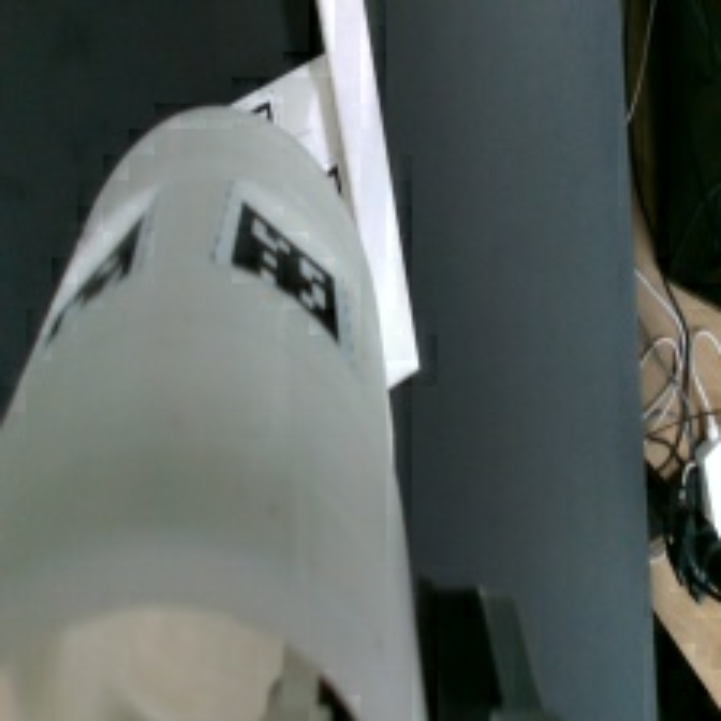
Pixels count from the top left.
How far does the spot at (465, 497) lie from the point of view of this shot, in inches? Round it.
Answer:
13 inches.
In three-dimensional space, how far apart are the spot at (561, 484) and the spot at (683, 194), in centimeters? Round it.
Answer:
84 centimeters.
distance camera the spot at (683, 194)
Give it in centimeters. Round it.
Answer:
99 centimeters.
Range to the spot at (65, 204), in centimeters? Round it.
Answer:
27 centimeters.
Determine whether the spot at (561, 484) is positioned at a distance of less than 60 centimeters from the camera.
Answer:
Yep.
